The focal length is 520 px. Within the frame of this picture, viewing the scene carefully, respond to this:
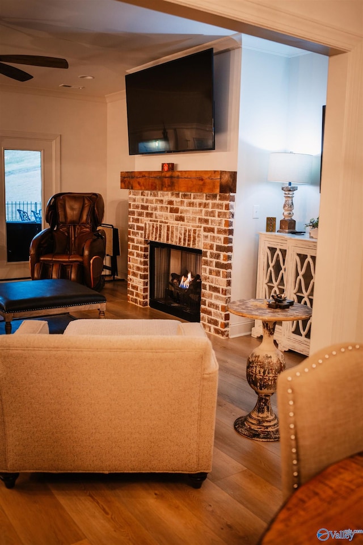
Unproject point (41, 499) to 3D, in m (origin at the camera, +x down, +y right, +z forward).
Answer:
(1.00, -0.61, 2.27)

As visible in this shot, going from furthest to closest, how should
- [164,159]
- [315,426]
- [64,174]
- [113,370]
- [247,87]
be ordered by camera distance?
[64,174], [164,159], [247,87], [113,370], [315,426]

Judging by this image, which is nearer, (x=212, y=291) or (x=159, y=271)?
(x=212, y=291)

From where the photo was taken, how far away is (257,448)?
9.27ft

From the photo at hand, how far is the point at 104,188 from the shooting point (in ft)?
26.0

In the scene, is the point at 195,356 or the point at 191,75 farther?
the point at 191,75

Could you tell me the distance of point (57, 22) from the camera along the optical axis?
426 cm

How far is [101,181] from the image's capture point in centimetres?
785

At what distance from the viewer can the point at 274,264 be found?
460cm

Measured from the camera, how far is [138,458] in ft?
7.54

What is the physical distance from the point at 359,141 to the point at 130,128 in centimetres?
347

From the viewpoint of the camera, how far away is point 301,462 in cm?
133

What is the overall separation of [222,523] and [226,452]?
0.63 metres

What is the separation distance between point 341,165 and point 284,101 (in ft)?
7.00

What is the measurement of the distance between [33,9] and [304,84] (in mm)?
2382

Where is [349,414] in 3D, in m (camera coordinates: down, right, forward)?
(0.39, 0.46, 1.41)

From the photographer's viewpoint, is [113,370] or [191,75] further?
[191,75]

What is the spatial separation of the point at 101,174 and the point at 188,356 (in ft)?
19.9

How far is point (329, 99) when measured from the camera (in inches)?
116

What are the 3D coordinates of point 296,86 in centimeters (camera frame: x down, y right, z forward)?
(-171, 106, 475)

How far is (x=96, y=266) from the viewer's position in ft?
18.7

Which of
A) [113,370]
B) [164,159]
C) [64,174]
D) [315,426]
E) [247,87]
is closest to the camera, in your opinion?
[315,426]

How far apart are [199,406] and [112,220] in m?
5.73
